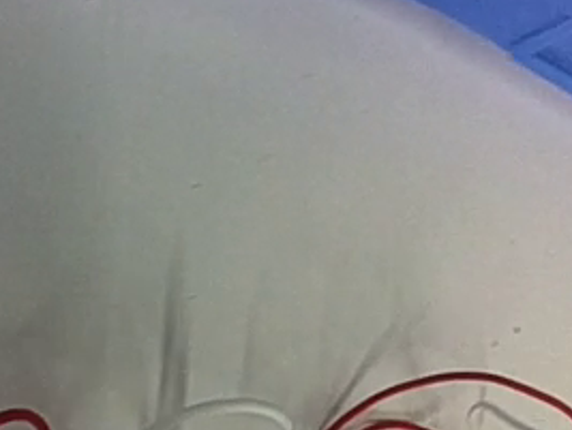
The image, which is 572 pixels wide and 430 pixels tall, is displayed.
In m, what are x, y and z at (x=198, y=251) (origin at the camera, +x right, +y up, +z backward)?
(-0.018, -0.008, -0.151)

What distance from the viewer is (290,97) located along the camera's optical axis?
16.8cm

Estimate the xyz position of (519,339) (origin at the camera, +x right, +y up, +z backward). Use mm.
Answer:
(67, -34, -198)

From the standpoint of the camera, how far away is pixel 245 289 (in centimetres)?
15.6

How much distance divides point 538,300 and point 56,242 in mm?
138

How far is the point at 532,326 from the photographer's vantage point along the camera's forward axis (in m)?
0.202

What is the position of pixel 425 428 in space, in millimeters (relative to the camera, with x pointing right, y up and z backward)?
(36, -53, -177)

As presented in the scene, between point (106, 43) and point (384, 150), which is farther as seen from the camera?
point (384, 150)

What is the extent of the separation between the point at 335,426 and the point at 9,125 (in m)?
0.098

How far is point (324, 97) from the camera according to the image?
0.173 m

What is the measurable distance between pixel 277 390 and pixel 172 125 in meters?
0.062

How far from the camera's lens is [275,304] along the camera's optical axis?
15.9 cm

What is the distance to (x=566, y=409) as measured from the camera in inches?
8.17

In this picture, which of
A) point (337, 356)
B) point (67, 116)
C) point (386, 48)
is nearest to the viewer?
point (67, 116)

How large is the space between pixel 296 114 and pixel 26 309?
7.6 centimetres

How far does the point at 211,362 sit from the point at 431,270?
65mm

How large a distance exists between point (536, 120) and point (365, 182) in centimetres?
7.2

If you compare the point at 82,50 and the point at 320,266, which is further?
the point at 320,266

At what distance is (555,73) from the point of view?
18.2 centimetres

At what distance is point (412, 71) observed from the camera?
7.46 inches

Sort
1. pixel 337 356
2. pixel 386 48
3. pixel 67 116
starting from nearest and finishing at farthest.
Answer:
pixel 67 116 < pixel 337 356 < pixel 386 48

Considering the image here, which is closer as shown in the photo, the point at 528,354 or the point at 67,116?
the point at 67,116

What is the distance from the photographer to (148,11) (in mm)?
153
